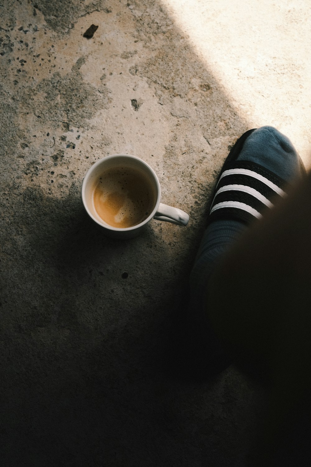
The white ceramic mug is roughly 8 centimeters across.
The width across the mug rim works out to 8 centimeters.
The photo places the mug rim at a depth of 38 centimeters.
